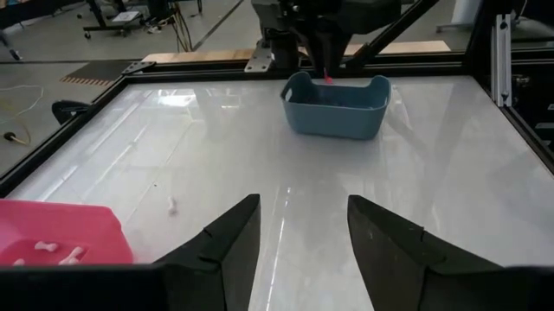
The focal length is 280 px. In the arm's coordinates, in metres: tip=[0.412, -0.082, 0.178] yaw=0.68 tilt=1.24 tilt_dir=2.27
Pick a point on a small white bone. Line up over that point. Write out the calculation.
Small white bone: pixel (48, 246)
Spot straight below the gripper: below the image
Gap right in the image ≈ -0.283 m
Gap up in the image ≈ 0.107 m
Image right, in the arm's axes = (cos(yaw), sin(yaw)) = (cos(0.68), sin(0.68)) = (0.778, 0.629)
Image up, in the arm's axes = (-sin(yaw), cos(yaw)) = (-0.629, 0.778)
Move = gap right × image right + gap up × image up = -0.283 × (0.778, 0.629) + 0.107 × (-0.629, 0.778) = (-0.287, -0.095) m
Target = tip + move = (0.412, -0.082) + (-0.287, -0.095) = (0.125, -0.177) m
Length of the move = √((-0.287)² + (-0.095)²) = 0.302 m
Lined up before moving (within 0.02 m)? 0.302 ≥ 0.02, so no
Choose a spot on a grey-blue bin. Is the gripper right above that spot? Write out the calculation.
Grey-blue bin: pixel (330, 111)
Spot straight below the gripper: below the image
Gap right in the image ≈ 0.052 m
Gap up in the image ≈ 0.264 m
Image right, in the arm's axes = (cos(yaw), sin(yaw)) = (cos(0.68), sin(0.68)) = (0.778, 0.629)
Image up, in the arm's axes = (-sin(yaw), cos(yaw)) = (-0.629, 0.778)
Move = gap right × image right + gap up × image up = 0.052 × (0.778, 0.629) + 0.264 × (-0.629, 0.778) = (-0.126, 0.238) m
Target = tip + move = (0.412, -0.082) + (-0.126, 0.238) = (0.286, 0.156) m
Length of the move = √((-0.126)² + 0.238²) = 0.269 m
Lined up (within 0.02 m)? 0.269 ≥ 0.02, so no
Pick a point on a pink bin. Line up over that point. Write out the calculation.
Pink bin: pixel (83, 225)
Spot straight below the gripper: below the image
Gap right in the image ≈ -0.227 m
Gap up in the image ≈ 0.109 m
Image right, in the arm's axes = (cos(yaw), sin(yaw)) = (cos(0.68), sin(0.68)) = (0.778, 0.629)
Image up, in the arm's axes = (-sin(yaw), cos(yaw)) = (-0.629, 0.778)
Move = gap right × image right + gap up × image up = -0.227 × (0.778, 0.629) + 0.109 × (-0.629, 0.778) = (-0.245, -0.058) m
Target = tip + move = (0.412, -0.082) + (-0.245, -0.058) = (0.167, -0.140) m
Length of the move = √((-0.245)² + (-0.058)²) = 0.252 m
Lined up before moving (within 0.02 m)? 0.252 ≥ 0.02, so no
